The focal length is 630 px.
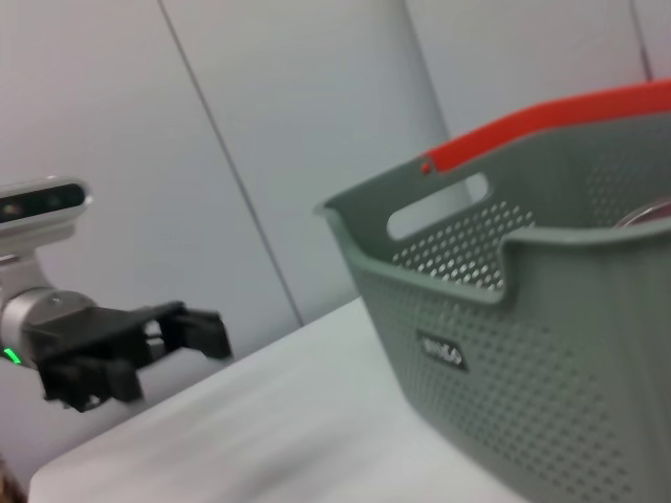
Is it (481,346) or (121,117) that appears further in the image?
(121,117)

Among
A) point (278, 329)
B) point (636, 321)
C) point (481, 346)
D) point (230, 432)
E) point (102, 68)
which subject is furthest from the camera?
point (278, 329)

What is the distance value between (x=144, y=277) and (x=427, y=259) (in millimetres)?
374

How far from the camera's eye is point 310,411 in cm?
61.1

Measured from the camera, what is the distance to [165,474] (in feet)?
1.976

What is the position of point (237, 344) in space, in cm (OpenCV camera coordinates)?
(-13.8, 12.0, 83.6)

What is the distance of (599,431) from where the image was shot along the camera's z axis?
297 mm

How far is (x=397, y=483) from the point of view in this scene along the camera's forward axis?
0.461 metres

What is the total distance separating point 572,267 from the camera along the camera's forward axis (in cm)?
25.5

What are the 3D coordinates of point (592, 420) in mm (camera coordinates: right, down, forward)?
(116, 78, 297)

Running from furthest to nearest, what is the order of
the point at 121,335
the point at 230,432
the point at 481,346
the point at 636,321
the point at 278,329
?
the point at 278,329 > the point at 230,432 > the point at 121,335 > the point at 481,346 > the point at 636,321

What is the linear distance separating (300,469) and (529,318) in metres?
0.298

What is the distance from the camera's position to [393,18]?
2.819 ft

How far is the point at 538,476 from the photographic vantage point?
36.6 centimetres

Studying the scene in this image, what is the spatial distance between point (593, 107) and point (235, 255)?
0.466 metres

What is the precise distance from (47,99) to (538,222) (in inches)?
21.66

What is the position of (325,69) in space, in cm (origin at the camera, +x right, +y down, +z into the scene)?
(-2.2, -24.2, 83.7)

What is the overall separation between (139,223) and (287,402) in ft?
0.973

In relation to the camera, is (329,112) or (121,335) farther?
(329,112)

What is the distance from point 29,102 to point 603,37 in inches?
23.44

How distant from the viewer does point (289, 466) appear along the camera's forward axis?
534 mm

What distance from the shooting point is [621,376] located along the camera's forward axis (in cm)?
27.0
